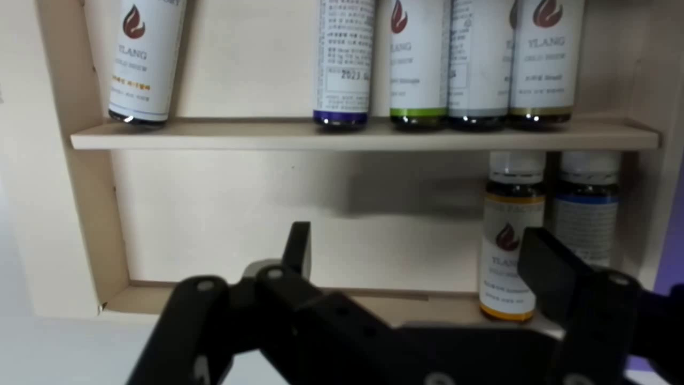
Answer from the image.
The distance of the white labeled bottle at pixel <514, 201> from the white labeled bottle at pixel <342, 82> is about 86 millimetres.
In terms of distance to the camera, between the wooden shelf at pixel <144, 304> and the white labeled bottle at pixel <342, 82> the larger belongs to the wooden shelf.
